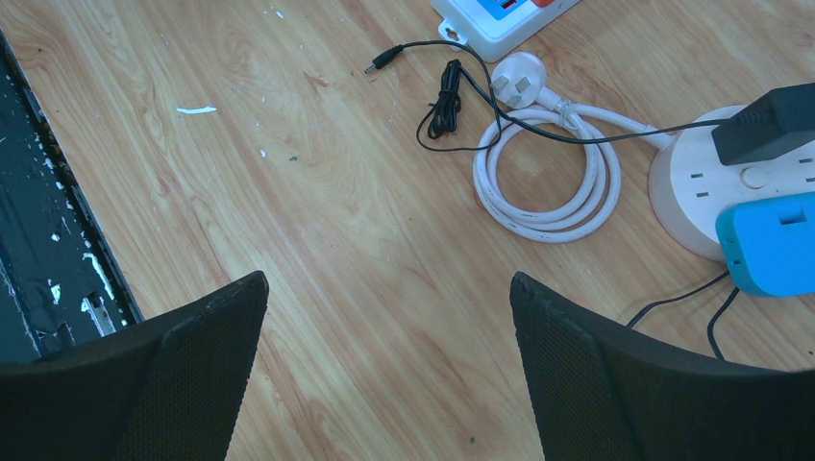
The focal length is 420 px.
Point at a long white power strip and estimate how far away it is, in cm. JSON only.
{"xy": [487, 24], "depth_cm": 29.6}
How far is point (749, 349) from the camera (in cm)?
26.3
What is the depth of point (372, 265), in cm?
29.5
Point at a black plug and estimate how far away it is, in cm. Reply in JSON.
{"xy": [771, 129], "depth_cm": 22.1}
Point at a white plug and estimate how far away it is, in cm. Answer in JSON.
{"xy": [519, 74], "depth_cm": 28.5}
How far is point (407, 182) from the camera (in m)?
0.31
